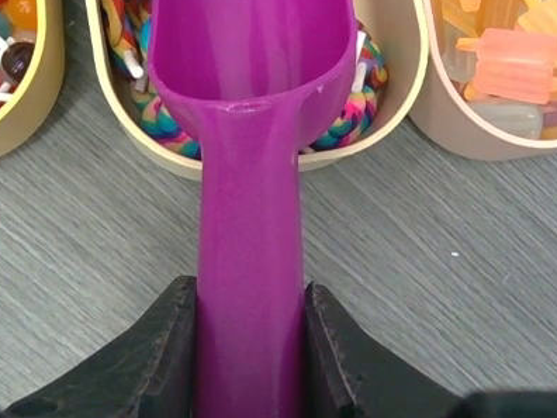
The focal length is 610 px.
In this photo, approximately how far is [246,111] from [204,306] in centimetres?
5.0

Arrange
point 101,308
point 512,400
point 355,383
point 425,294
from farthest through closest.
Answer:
point 425,294, point 101,308, point 355,383, point 512,400

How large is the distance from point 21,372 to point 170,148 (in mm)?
94

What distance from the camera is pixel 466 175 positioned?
238 millimetres

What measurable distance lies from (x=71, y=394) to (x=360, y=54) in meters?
0.164

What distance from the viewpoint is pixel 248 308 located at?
0.121 meters

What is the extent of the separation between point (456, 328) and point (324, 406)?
156 millimetres

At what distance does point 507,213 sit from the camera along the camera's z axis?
240 millimetres

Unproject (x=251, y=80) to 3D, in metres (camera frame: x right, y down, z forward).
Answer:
(-0.009, -0.041, 0.197)

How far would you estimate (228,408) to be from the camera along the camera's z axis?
0.111 metres

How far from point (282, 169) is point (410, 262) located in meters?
0.107

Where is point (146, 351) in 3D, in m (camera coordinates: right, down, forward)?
(-0.021, 0.023, 0.097)

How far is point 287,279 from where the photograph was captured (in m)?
0.125

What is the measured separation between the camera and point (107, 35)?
192 mm

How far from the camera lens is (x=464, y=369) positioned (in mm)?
231

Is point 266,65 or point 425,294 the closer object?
point 266,65

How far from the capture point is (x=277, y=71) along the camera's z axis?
198mm

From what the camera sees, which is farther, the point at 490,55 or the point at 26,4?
the point at 490,55

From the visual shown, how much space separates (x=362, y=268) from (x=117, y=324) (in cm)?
9.1

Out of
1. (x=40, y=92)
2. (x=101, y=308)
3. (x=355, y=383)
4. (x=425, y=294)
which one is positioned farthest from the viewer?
(x=425, y=294)

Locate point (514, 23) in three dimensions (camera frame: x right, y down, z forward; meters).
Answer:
(0.086, -0.068, 0.225)

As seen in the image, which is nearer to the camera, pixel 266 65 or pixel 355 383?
pixel 355 383

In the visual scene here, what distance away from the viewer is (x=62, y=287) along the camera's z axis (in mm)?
209
